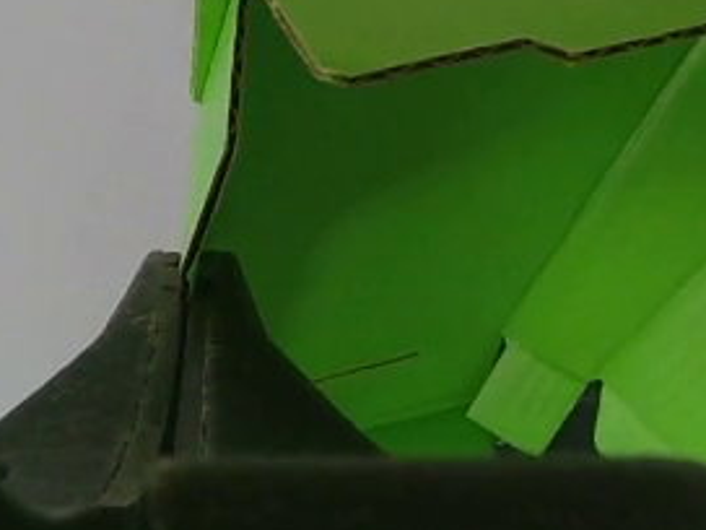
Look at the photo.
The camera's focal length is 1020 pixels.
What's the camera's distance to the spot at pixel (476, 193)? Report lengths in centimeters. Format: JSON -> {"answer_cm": 17.1}
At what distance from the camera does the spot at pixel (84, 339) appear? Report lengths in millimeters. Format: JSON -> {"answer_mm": 754}
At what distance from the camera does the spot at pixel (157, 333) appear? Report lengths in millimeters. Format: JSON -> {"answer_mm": 108}
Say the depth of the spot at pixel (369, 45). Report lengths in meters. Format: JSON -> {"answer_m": 0.104}
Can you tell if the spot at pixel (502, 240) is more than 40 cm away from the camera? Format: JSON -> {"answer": false}
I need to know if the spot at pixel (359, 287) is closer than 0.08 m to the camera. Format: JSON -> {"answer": false}
